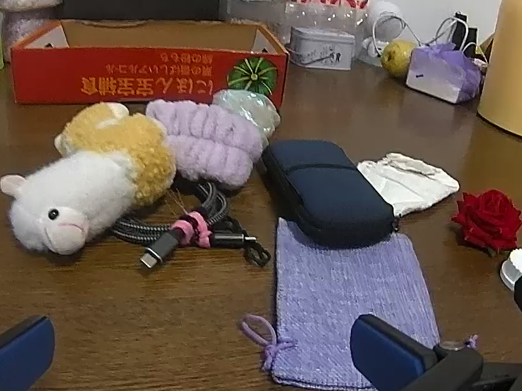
Is the plush toy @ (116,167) thinner than 2 inches in width? No
The red box @ (72,60) is the destination. Which way should the lilac pouch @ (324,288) be pushed: left or right? left
one word, left or right: which side of the plush toy is the lilac pouch on in the picture? right
depth relative to the camera, the red box @ (72,60) vs the plush toy: farther or closer? farther
